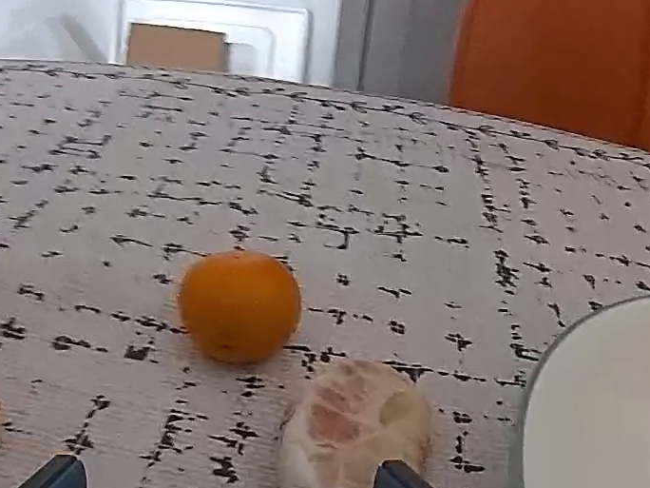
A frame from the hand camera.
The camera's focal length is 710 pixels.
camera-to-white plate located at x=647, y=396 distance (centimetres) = 18.9
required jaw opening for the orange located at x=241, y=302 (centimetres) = 3.8
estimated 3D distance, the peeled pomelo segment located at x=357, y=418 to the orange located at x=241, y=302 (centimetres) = 5.2
